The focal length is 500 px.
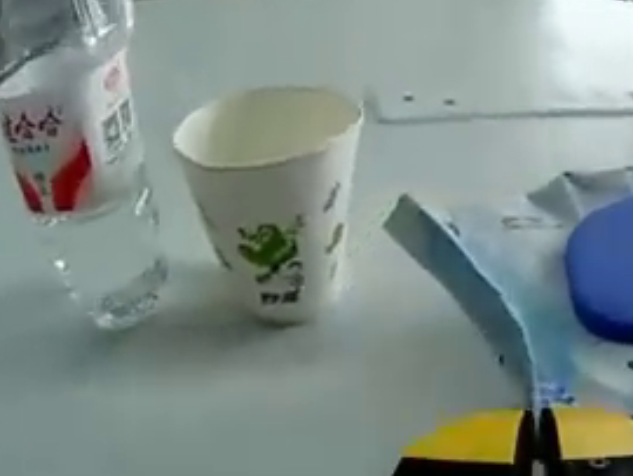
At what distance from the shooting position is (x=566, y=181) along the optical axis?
20.0 cm

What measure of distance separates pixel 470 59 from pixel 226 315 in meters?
0.38

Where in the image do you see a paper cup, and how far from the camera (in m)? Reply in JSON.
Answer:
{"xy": [268, 195], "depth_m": 0.171}

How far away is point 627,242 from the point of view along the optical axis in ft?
0.53

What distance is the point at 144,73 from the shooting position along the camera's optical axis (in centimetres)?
48.9

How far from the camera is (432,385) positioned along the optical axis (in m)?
0.18

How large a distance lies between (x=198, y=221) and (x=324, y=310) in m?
0.10

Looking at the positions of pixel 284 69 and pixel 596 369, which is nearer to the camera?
pixel 596 369

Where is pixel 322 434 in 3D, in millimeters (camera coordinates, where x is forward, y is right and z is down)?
(172, -2, 70)

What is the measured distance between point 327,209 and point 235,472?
10.2 centimetres

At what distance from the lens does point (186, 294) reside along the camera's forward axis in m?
0.23

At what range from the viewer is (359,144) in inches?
13.34

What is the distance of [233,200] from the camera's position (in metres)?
0.17

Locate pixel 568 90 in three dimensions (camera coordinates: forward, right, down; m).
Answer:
(0.406, 0.230, -0.140)

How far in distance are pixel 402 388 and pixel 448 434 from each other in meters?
0.09

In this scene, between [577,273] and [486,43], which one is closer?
[577,273]

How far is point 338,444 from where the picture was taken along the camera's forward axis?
0.552ft

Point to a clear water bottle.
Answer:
[64, 148]

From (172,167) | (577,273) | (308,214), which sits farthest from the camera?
(172,167)

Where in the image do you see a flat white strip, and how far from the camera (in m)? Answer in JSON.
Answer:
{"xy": [521, 109], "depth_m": 0.370}
